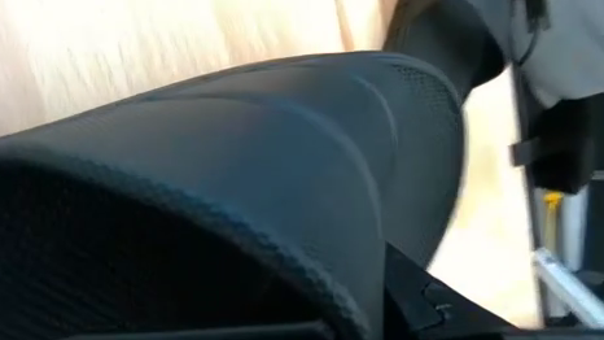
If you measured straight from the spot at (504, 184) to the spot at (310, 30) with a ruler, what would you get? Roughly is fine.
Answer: about 11 in
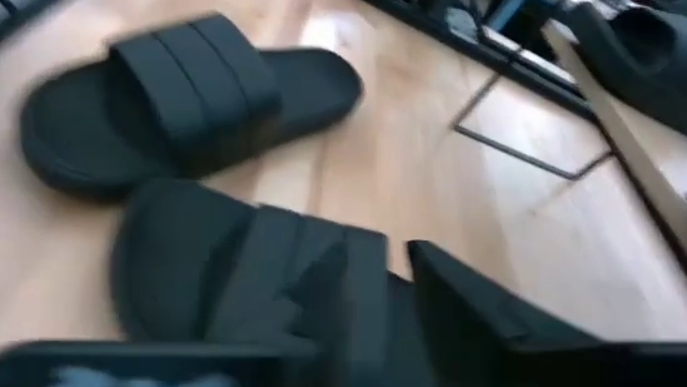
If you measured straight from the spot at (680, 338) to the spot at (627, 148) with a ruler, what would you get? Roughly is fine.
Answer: about 11 in
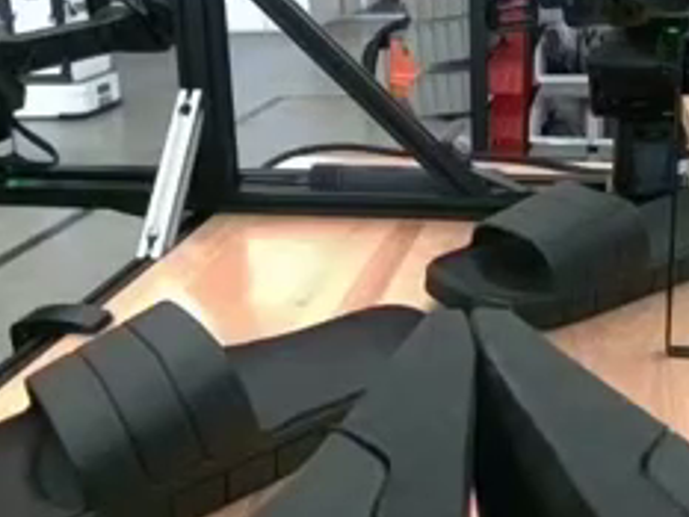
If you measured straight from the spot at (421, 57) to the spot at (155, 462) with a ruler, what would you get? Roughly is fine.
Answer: about 89 in
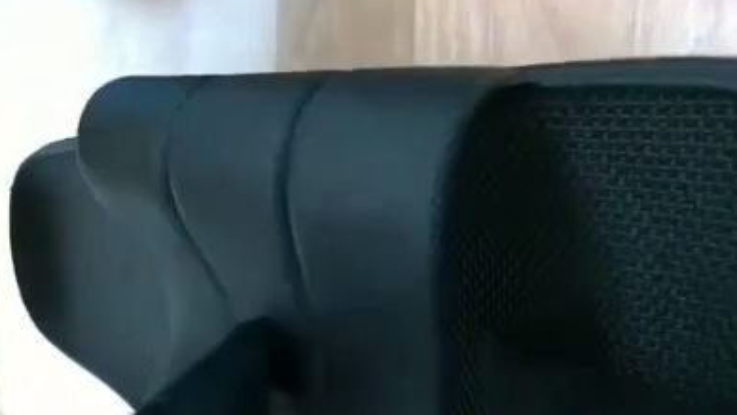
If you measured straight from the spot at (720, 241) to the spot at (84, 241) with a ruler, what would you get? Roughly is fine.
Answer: about 6 in
